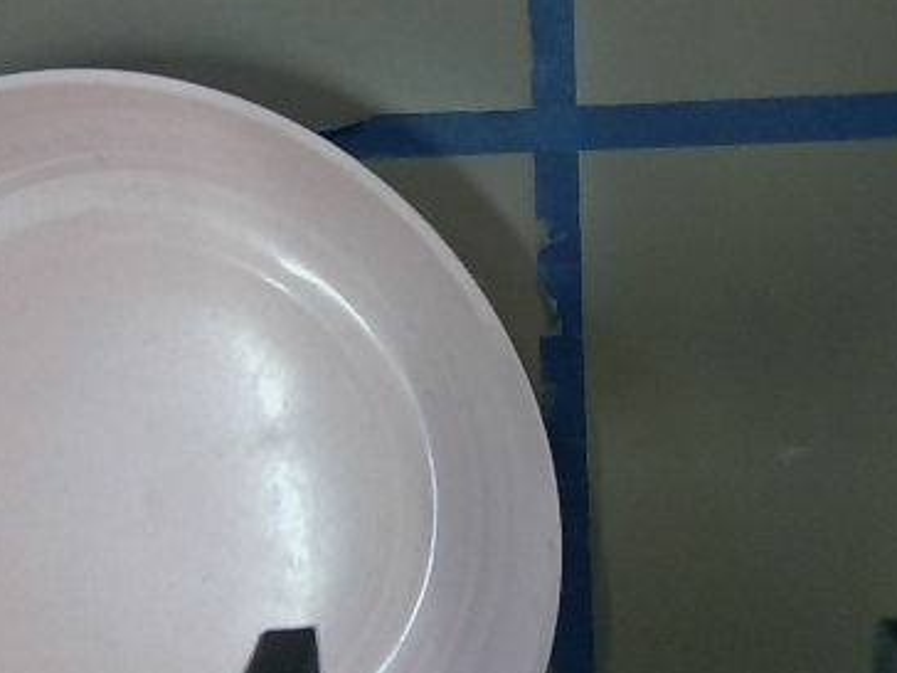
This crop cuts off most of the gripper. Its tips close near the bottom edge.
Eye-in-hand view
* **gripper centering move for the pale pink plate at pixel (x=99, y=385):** Left: 0.108 m, up: 0.016 m.
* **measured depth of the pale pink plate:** 0.270 m.
